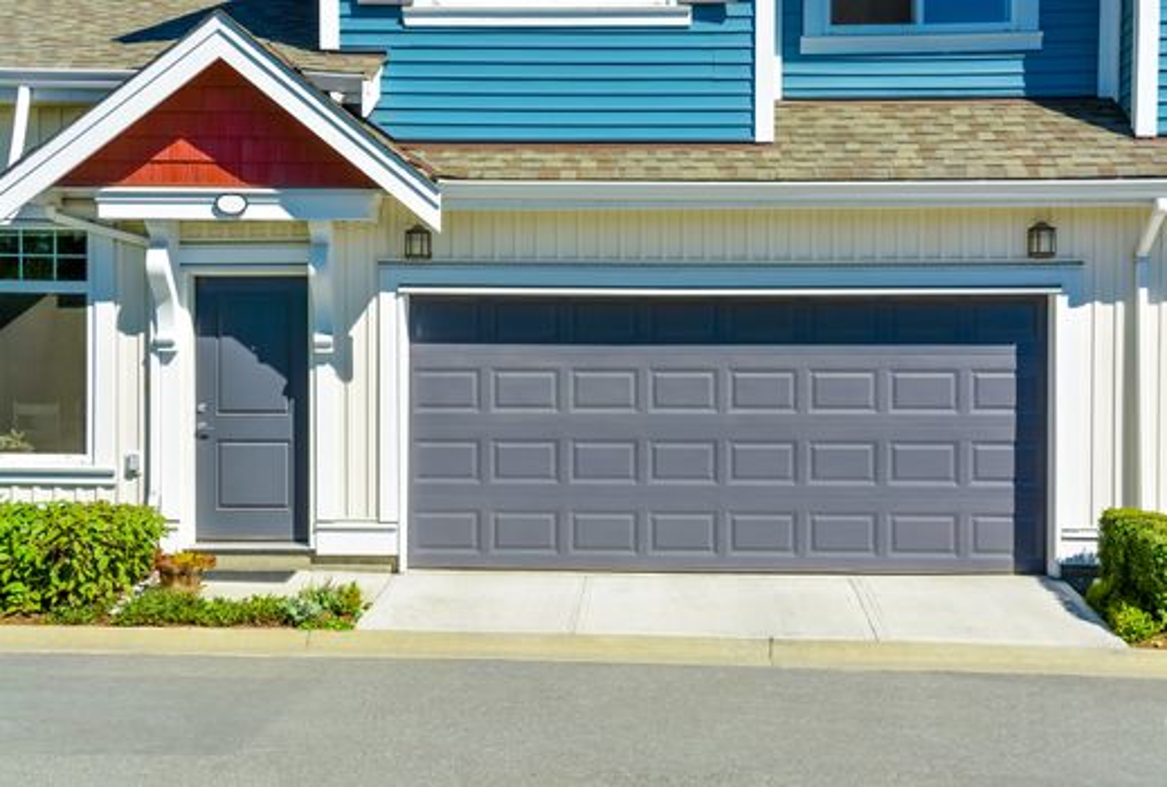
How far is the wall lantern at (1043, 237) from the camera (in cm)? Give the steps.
Endpoints: (1041, 220), (1041, 259)
Physical size ≈ 29.8 cm
Size in the image = 259 - 220 = 39 px
Focal length ≈ 1280 px
Distance = focal length · physical size / size in the image = 1280 · 29.8 / 39 = 978.1 cm
